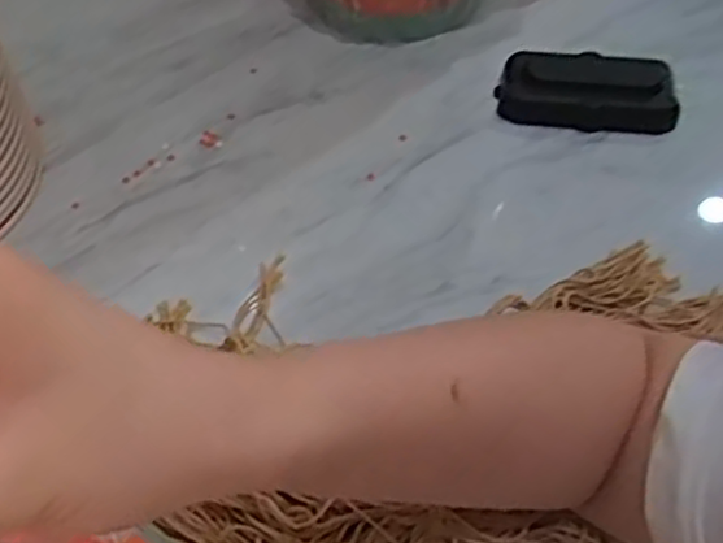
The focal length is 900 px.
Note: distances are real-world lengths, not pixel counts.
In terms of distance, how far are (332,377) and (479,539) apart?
0.17m

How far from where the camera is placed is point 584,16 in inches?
25.17

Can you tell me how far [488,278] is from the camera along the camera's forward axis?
523 millimetres

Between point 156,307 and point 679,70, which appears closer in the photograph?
point 156,307

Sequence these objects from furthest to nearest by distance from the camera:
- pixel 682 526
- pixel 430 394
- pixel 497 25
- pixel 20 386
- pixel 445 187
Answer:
1. pixel 497 25
2. pixel 445 187
3. pixel 682 526
4. pixel 430 394
5. pixel 20 386

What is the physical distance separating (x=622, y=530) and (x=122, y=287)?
0.30 m

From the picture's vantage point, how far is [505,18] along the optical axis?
25.09 inches

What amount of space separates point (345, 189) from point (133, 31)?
0.19m

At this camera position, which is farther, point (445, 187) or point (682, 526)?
point (445, 187)

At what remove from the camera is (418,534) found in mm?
409

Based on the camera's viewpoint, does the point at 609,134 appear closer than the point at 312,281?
No

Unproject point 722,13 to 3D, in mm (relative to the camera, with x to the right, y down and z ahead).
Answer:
(243, -174, 621)

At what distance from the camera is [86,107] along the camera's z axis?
1.946 ft

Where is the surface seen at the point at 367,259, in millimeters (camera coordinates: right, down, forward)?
(4, -7, 535)

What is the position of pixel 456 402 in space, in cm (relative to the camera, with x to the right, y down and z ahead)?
(3.2, 4.4, 30.4)

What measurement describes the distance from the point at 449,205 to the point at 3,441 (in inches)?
15.47

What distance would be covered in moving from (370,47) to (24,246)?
260 mm

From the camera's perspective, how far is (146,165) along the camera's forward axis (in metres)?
0.57

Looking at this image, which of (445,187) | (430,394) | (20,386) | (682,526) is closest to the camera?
(20,386)

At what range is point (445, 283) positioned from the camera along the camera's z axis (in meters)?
0.53

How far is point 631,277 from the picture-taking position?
1.659ft

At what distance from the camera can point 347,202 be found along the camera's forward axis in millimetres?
552

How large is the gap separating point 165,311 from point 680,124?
0.34 metres
